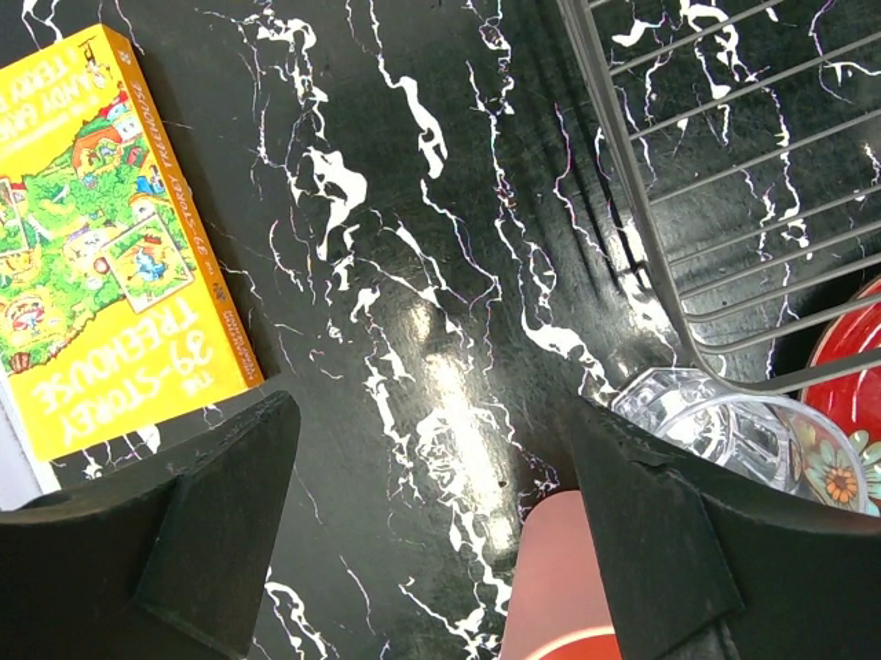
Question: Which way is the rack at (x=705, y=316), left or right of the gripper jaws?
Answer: right

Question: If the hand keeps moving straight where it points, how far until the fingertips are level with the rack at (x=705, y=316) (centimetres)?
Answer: approx. 8 cm

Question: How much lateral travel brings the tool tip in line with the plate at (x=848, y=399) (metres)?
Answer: right 0.20 m

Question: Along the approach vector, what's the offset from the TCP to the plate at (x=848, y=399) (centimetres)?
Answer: approx. 6 cm

